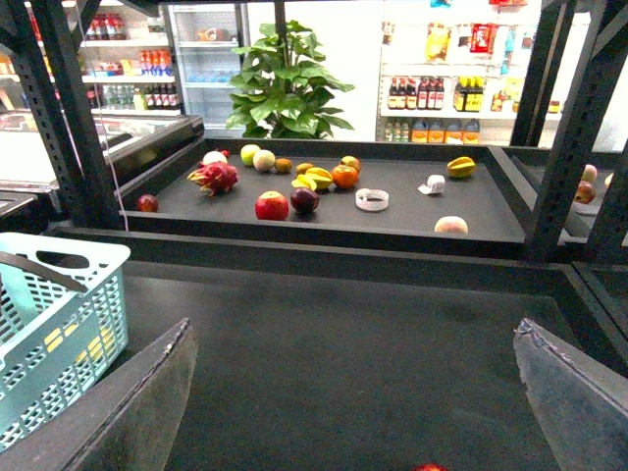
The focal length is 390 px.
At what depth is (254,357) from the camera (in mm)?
676

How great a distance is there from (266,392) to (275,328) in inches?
5.61

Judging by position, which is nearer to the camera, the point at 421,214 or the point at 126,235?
the point at 126,235

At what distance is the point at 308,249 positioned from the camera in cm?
84.9

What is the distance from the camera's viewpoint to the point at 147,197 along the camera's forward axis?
115.5cm

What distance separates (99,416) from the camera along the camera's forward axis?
6.6 cm

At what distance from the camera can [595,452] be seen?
7.4cm

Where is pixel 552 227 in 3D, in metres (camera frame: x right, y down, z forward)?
(0.472, -0.026, 0.769)

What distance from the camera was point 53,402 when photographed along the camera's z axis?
507mm

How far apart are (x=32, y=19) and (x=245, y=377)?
0.80 m

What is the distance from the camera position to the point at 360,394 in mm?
608

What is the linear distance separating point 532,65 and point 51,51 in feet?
5.60

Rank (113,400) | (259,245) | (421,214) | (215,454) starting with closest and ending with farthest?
(113,400) < (215,454) < (259,245) < (421,214)

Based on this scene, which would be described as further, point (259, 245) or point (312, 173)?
point (312, 173)

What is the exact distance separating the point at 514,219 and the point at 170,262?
0.92 meters

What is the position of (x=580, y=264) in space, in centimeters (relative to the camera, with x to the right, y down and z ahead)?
(53.7, 4.9, 78.3)

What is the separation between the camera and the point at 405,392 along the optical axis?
61.1 cm
